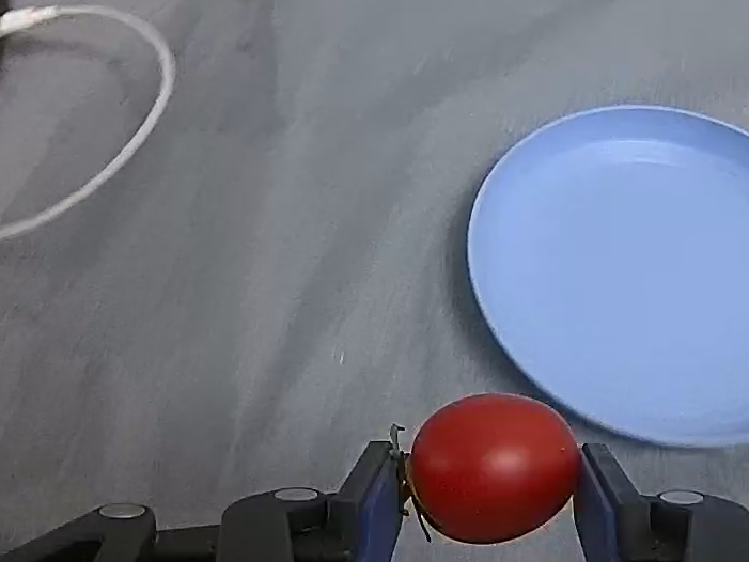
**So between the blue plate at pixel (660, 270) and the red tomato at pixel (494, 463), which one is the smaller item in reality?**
the red tomato

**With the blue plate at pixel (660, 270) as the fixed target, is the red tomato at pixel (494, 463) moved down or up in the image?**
up

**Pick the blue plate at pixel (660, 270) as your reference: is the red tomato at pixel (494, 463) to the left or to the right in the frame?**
left

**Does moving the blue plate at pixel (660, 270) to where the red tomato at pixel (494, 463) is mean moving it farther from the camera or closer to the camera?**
closer

